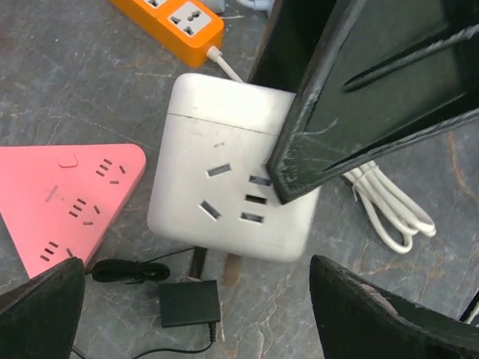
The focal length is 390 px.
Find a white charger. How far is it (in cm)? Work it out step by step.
Position in the image: (217, 210)
Edges: (223, 250), (256, 85)
Size in pixels = sqrt((256 - 223)**2 + (250 - 85)**2) = 168 px
Physical size ~ 5.5 cm
Distance = focal length * physical size / size in pixels = 390 * 5.5 / 168 = 12.8 cm
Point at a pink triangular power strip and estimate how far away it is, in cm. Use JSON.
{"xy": [60, 186], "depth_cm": 32.2}
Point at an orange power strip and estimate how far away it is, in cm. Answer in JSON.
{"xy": [179, 22], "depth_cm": 39.2}
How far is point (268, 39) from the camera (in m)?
0.171
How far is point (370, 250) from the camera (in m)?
0.368
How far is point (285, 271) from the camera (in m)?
0.356
